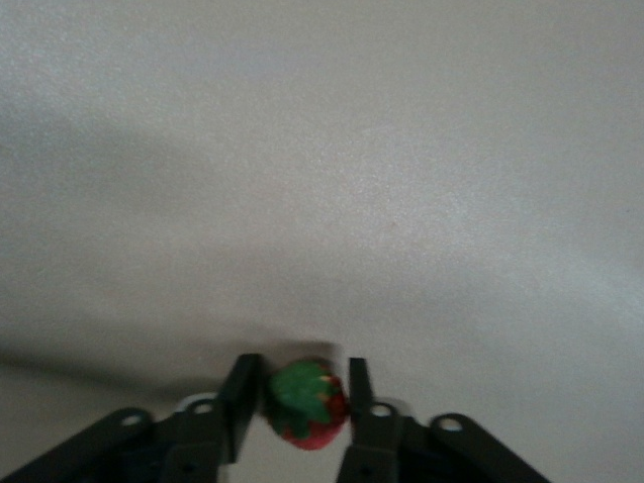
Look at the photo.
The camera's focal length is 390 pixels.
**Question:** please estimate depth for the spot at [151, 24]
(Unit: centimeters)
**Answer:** approximately 13 centimetres

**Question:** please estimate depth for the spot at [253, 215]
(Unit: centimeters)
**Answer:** approximately 15 centimetres

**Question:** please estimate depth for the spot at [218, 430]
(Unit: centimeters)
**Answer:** approximately 11 centimetres

